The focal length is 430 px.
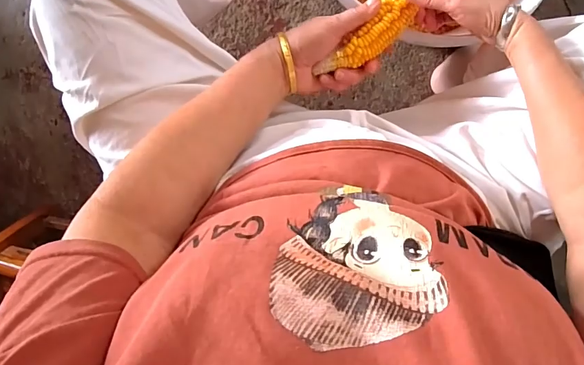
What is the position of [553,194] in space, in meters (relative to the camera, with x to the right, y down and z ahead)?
(0.234, 0.009, 0.329)

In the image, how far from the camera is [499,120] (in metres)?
0.400

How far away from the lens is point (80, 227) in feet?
0.929

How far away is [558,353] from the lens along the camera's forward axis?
171 millimetres

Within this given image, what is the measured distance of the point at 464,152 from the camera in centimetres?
39.4

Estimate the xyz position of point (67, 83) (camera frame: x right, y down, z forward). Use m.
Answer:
(-0.237, -0.104, 0.391)

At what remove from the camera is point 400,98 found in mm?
798

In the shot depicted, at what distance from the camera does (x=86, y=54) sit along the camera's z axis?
0.379 m

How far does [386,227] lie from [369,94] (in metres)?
0.612

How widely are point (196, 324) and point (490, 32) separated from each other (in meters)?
0.355

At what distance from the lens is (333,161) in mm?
321

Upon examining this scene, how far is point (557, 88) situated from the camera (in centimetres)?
31.9

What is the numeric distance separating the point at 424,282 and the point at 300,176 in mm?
136

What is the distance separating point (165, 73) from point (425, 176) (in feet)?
0.865

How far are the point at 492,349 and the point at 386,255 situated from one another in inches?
3.07

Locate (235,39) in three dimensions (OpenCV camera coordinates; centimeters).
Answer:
(-11.8, -28.7, 81.5)

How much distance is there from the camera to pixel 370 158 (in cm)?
32.4
